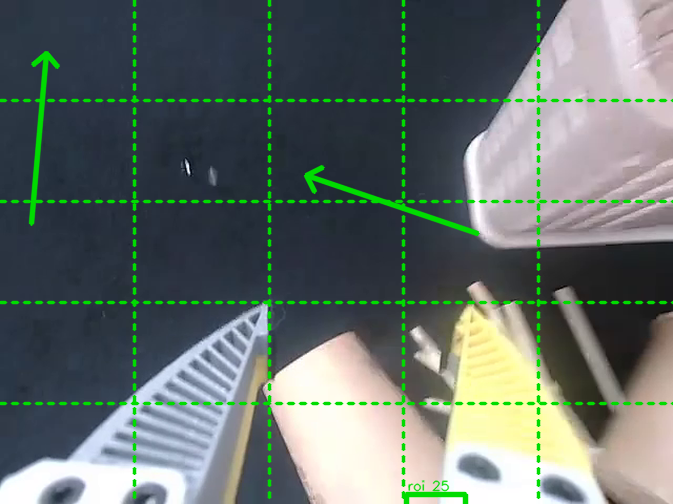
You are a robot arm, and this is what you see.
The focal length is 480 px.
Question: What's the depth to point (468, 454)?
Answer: 7.7 cm

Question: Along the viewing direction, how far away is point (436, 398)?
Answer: 24.8 cm

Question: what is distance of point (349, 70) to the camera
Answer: 29.2 cm

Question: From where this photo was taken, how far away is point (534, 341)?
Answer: 25.3 cm

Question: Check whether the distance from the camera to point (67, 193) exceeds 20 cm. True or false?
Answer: true

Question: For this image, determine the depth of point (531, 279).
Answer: 26.0 cm

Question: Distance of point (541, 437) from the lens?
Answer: 8.5 cm

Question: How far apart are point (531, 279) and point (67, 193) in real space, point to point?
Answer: 26.7 cm

